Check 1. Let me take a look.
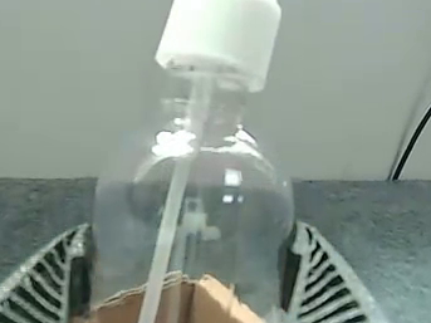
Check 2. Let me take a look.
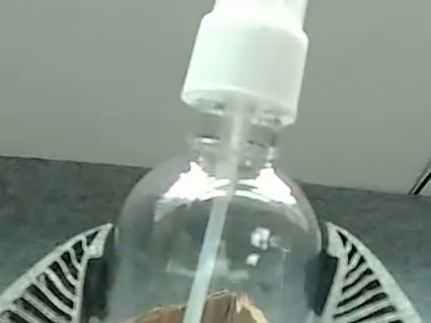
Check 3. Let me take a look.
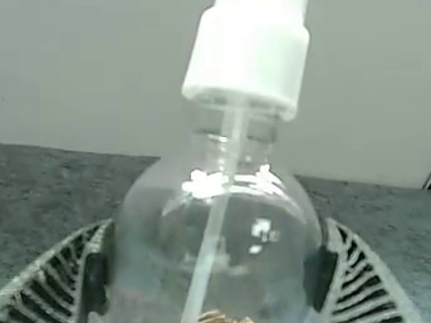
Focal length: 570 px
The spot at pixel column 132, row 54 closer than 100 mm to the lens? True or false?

false

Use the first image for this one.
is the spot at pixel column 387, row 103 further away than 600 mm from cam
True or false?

false

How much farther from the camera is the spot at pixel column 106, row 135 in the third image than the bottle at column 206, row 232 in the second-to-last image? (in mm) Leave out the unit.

200

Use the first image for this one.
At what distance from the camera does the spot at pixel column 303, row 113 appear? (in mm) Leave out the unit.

385

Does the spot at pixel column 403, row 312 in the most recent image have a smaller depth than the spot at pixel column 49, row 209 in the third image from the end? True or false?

true

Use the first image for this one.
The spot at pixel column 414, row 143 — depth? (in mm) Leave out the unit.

436

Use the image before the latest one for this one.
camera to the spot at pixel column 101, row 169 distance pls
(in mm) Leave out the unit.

415

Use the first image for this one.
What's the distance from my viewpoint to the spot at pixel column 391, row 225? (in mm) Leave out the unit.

354

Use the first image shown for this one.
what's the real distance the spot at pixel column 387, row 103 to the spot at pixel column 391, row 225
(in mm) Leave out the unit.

100

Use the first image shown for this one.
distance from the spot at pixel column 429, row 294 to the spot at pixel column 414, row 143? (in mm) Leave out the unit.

177

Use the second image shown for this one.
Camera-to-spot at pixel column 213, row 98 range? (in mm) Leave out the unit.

118

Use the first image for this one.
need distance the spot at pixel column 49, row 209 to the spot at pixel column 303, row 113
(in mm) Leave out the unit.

182

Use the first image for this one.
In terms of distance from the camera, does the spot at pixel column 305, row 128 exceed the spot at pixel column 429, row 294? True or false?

true

